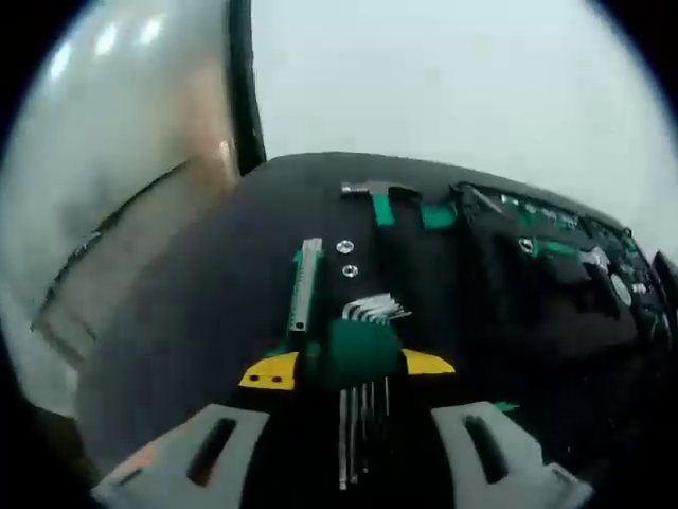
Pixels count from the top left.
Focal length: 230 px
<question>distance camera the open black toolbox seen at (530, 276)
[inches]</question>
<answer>Roughly 5.5 inches</answer>
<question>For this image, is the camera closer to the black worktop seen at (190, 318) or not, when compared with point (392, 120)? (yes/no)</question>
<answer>Yes</answer>
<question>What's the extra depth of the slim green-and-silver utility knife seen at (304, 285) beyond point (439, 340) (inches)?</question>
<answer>Roughly 1.6 inches</answer>
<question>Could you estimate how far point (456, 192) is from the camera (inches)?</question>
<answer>Roughly 10.0 inches</answer>
